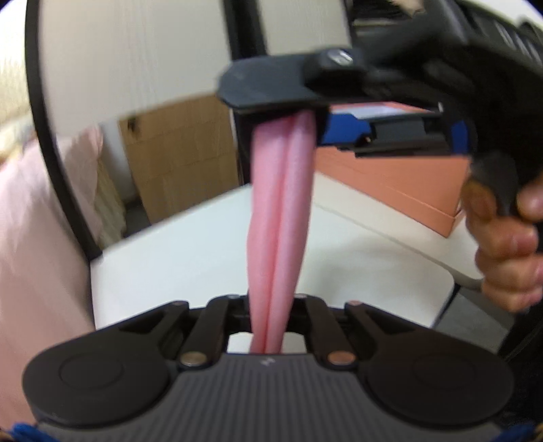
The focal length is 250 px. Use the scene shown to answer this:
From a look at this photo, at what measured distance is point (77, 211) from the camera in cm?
26.3

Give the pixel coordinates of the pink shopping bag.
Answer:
(279, 217)

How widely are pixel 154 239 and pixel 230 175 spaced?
639mm

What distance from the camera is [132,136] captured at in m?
0.640

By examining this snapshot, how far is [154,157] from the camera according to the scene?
2.377 feet

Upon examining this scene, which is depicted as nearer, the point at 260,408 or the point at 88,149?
the point at 260,408

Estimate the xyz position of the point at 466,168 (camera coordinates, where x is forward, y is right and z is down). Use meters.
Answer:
(0.226, 0.235, -0.070)

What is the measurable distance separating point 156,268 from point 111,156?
0.818m

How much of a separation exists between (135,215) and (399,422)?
1010 millimetres

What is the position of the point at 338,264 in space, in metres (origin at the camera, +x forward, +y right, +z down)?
(0.277, 0.077, 0.042)

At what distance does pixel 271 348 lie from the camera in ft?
0.315

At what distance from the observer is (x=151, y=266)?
296 mm

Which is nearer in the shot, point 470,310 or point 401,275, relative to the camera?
point 401,275

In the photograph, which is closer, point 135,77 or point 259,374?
point 259,374

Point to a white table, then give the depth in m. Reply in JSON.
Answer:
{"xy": [190, 251], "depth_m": 0.314}

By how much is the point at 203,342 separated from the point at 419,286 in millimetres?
250

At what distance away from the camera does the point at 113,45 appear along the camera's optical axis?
200mm

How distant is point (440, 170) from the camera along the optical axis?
10.31 inches

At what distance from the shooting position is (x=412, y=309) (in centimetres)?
21.3
